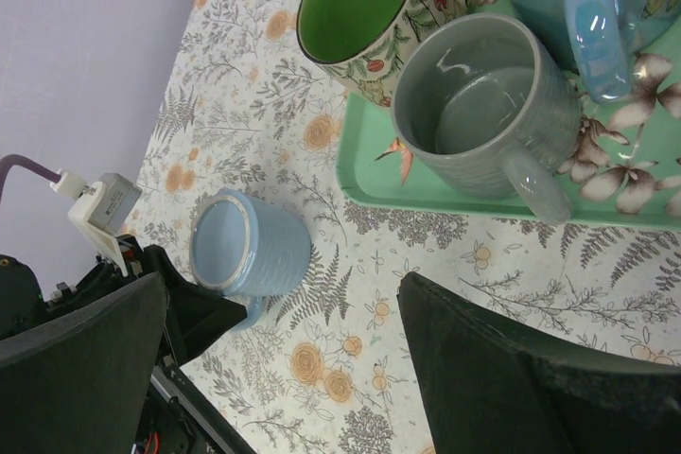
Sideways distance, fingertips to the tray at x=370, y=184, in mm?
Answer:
Right by 80 mm.
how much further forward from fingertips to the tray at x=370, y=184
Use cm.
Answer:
19.4 cm.
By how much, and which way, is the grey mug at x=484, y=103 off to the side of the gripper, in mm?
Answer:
Right by 156 mm.
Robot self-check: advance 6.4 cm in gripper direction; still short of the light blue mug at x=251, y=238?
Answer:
Yes.
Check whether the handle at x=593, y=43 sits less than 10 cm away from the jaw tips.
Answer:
No.
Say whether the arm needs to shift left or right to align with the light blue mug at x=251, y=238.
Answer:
Left.
